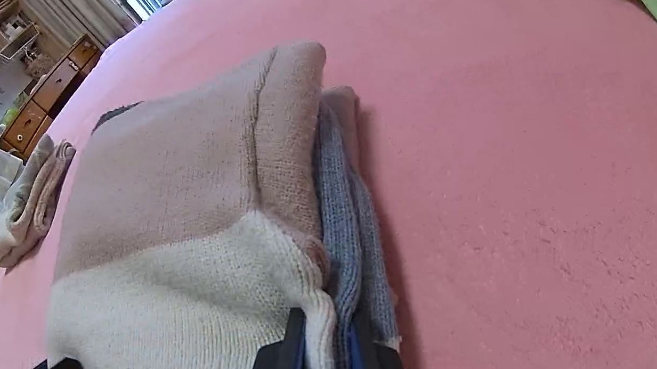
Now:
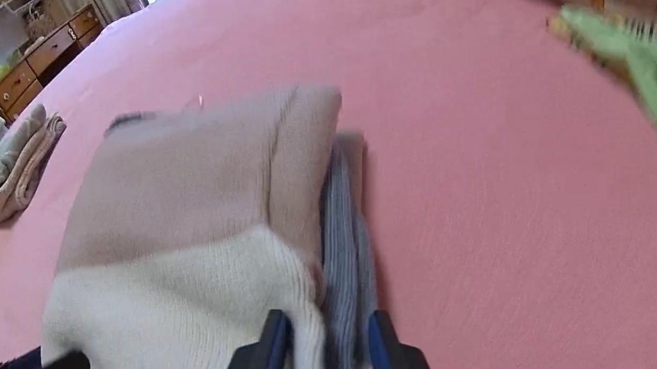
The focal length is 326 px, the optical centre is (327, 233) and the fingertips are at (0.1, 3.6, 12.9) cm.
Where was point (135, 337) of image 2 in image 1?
[134, 338]
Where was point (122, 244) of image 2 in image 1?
[111, 242]
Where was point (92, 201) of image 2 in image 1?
[81, 202]
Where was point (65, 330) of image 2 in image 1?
[63, 338]
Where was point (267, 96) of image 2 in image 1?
[246, 64]
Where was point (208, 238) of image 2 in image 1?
[197, 226]
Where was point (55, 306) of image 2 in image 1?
[53, 315]
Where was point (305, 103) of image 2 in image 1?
[284, 63]
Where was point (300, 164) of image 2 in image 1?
[286, 129]
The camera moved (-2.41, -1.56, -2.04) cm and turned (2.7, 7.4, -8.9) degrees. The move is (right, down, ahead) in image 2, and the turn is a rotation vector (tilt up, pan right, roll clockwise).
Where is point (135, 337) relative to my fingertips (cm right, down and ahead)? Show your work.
Same point in image 1: (134, 338)
Lens distortion: too large to triangulate
Estimated depth ≈ 13.2 cm
Right of the camera ≈ -9.3 cm
Down from the camera ≈ 5.0 cm
From the fingertips = (right, down, depth) − fingertips = (-9.3, 5.0, 13.2) − (0.1, 3.6, 12.9) = (-9.4, 1.4, 0.3) cm
Would the fingertips close on that exact spot? no
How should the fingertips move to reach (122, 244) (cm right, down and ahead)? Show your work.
Same point in image 1: (111, 242)
Lens distortion: too large to triangulate
Estimated depth ≈ 16.2 cm
Right of the camera ≈ -11.9 cm
Down from the camera ≈ 0.6 cm
From the fingertips = (right, down, depth) − fingertips = (-11.9, 0.6, 16.2) − (0.1, 3.6, 12.9) = (-12.0, -3.0, 3.3) cm
Would the fingertips close on that exact spot? no
